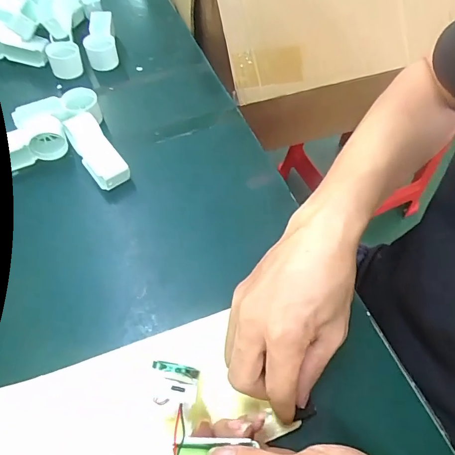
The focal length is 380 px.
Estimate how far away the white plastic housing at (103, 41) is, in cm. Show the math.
Opposite edges: (94, 11), (104, 71)
Actual size ≈ 8.9 cm
Size in pixels = √((104 − 94)² + (71 − 11)²) = 61 px
Distance from the camera = focal length × actual size ÷ size in pixels = 380 × 8.9 ÷ 61 = 55.4 cm
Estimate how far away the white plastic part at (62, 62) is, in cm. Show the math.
Opposite edges: (65, 41), (65, 79)
Actual size ≈ 5.1 cm
Size in pixels = 79 − 41 = 38 px
Distance from the camera = focal length × actual size ÷ size in pixels = 380 × 5.1 ÷ 38 = 51.0 cm
